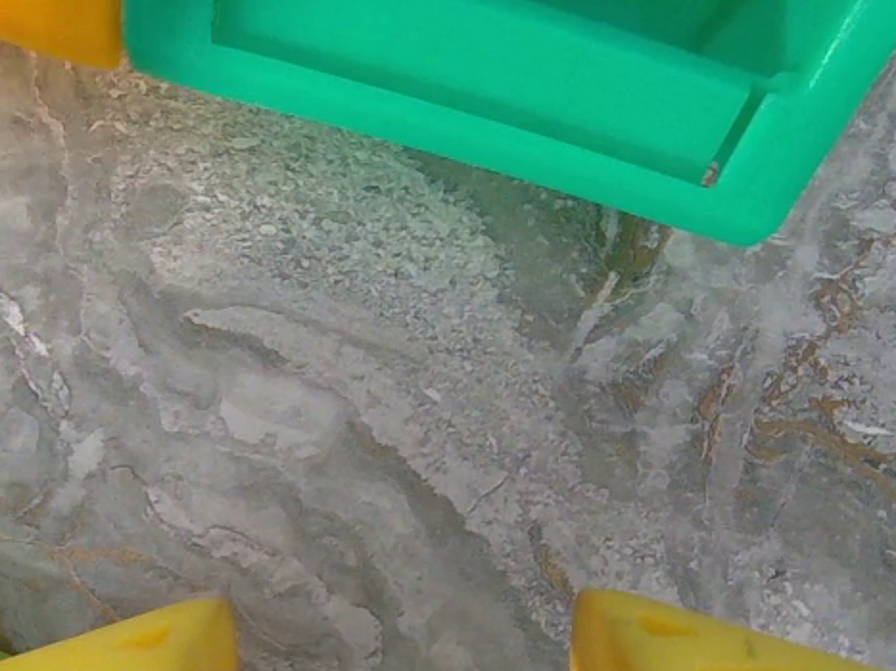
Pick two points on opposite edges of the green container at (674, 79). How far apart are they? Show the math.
Actual span ≈ 12.1 cm
Opposite edges: (137, 65), (881, 65)
Span in pixels = 881 − 137 = 744 px
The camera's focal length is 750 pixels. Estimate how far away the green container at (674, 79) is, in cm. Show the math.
Distance = focal length × actual span / span in pixels = 750 × 12.1 / 744 = 12.2 cm
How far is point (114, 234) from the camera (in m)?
0.153
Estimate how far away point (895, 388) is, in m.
0.163
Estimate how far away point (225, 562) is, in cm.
14.1
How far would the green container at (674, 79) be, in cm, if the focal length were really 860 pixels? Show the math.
Distance = focal length × actual span / span in pixels = 860 × 12.1 / 744 = 14.0 cm
